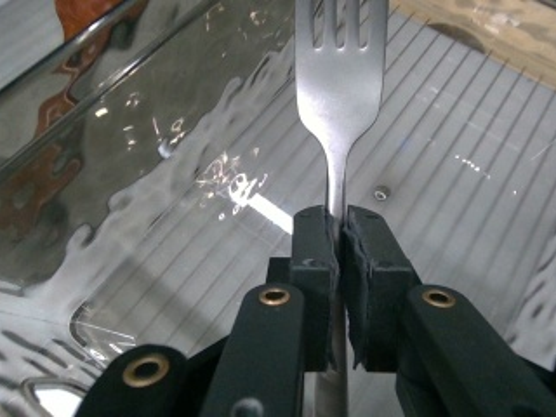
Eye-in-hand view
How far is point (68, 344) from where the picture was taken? 15.2 centimeters
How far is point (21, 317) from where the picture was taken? 15.7 centimeters
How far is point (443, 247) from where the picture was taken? 16.4 centimeters
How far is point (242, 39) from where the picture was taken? 15.1 centimeters
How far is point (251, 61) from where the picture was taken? 16.5 centimeters
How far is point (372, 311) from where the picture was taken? 7.4 centimeters
